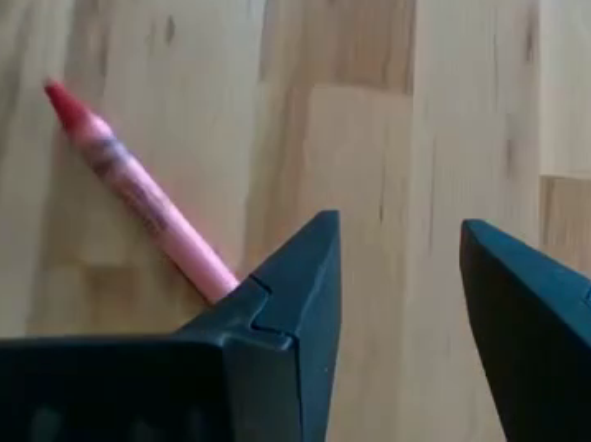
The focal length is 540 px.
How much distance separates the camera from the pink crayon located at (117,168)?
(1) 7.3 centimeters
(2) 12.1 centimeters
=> (2)
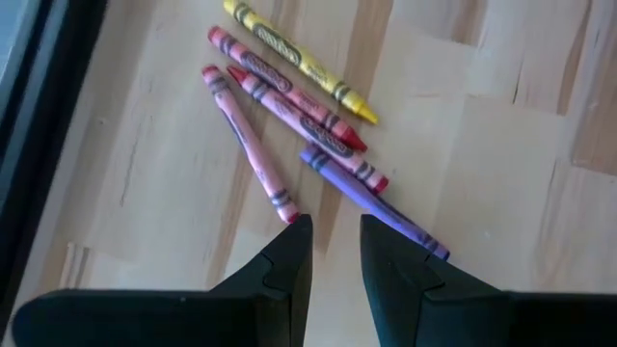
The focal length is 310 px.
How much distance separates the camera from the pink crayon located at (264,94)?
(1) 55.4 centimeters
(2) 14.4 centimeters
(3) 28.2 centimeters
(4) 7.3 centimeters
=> (2)
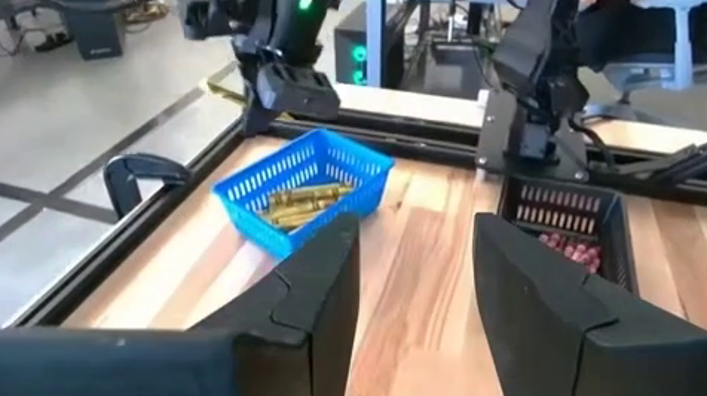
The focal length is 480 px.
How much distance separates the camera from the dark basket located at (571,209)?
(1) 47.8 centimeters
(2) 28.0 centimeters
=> (1)
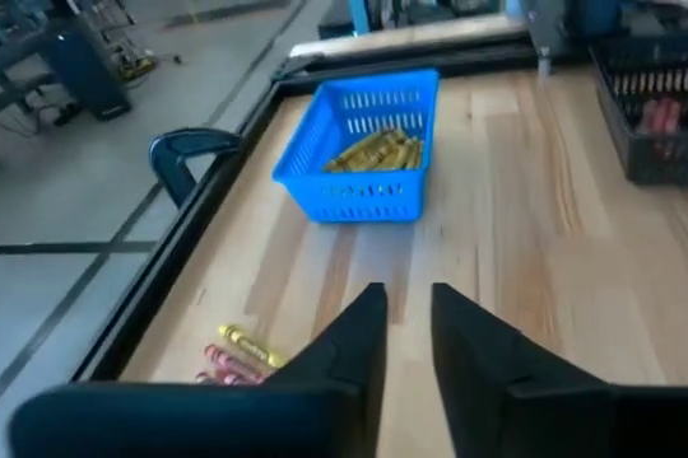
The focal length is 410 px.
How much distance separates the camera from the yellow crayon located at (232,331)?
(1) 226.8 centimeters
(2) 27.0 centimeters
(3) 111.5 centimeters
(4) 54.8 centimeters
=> (2)
